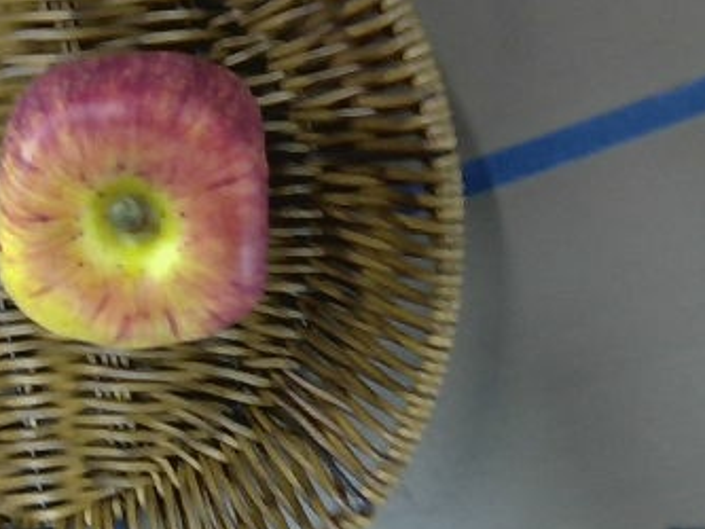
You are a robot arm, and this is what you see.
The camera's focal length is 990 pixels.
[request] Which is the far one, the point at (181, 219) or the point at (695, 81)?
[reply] The point at (695, 81).
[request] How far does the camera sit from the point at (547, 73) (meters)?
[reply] 0.282 metres.
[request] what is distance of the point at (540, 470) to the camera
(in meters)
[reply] 0.314 metres.
